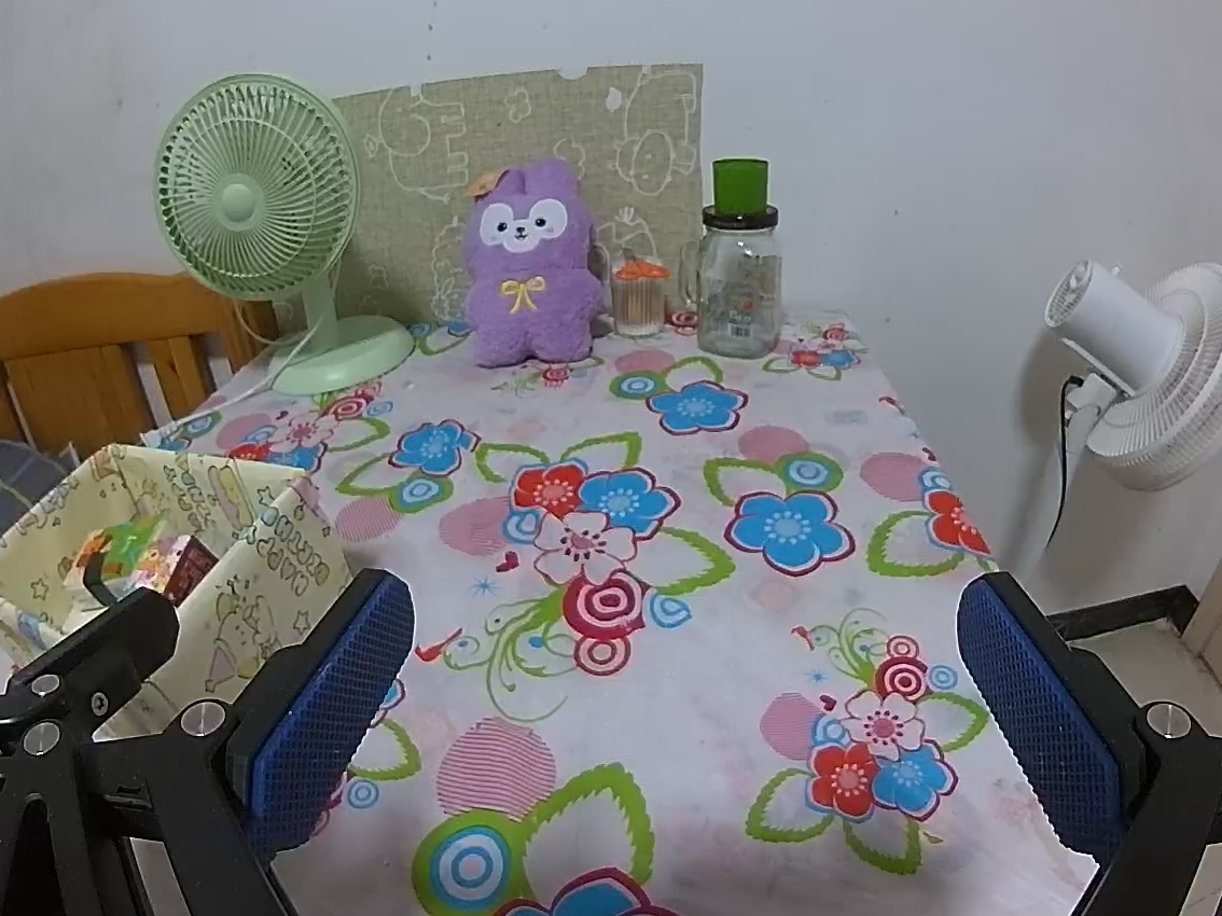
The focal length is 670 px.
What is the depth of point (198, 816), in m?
0.046
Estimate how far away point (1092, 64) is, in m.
0.646
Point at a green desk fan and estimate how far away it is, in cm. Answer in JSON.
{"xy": [259, 200], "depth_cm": 47.9}
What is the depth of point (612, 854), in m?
0.222
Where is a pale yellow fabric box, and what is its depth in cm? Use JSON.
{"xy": [259, 599], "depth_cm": 25.3}
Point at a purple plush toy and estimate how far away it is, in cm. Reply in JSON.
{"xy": [533, 265], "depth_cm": 63.0}
